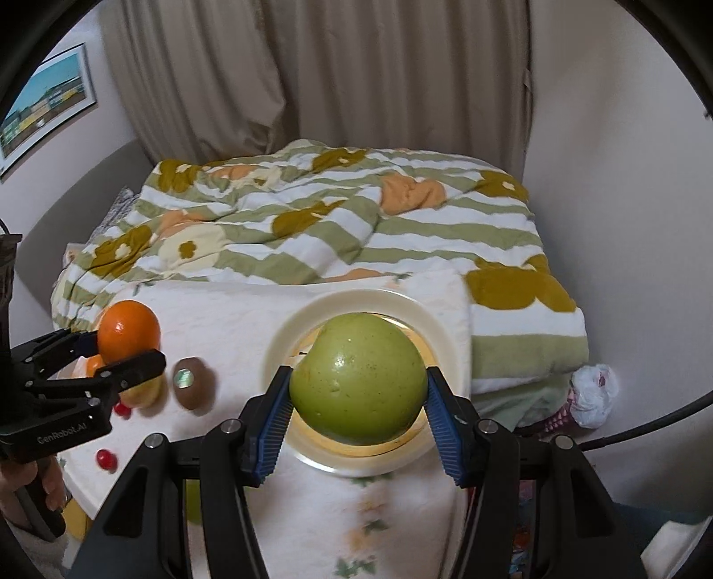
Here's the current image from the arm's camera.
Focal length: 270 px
Operator: The green apple located at column 360, row 386 — how wide is it in reality, in inches? Return JSON.
Robot: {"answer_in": 1.9}
Operator: Work out how far the green apple located at column 360, row 386 is from the green striped flowered quilt located at column 310, row 212. [inches] Return JSON.
Robot: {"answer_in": 29.2}
